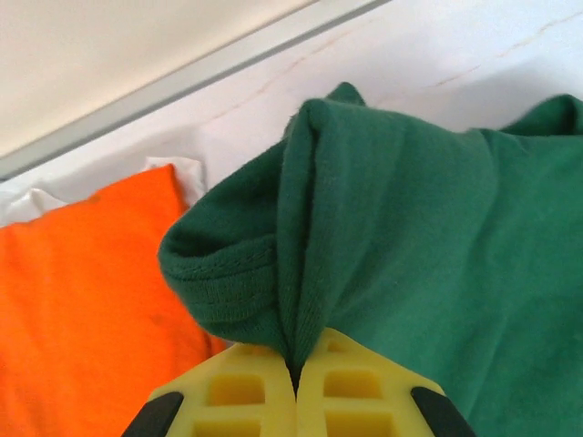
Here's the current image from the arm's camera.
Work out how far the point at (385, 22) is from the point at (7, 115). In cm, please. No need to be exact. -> about 35 cm
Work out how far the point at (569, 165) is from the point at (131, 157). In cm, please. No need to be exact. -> about 31 cm
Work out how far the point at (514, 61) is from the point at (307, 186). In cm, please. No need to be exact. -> about 21 cm
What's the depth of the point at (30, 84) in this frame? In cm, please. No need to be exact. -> about 30 cm
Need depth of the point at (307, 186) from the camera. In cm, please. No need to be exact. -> about 7 cm
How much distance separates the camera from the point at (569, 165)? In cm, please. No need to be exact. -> about 18 cm
